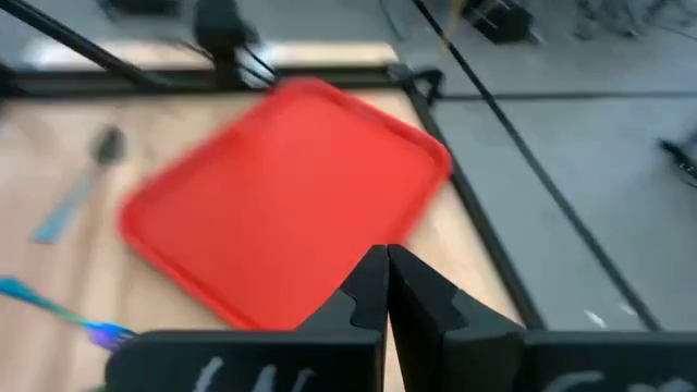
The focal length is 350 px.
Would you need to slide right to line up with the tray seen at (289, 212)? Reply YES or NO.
NO
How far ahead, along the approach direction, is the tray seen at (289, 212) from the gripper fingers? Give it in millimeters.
375
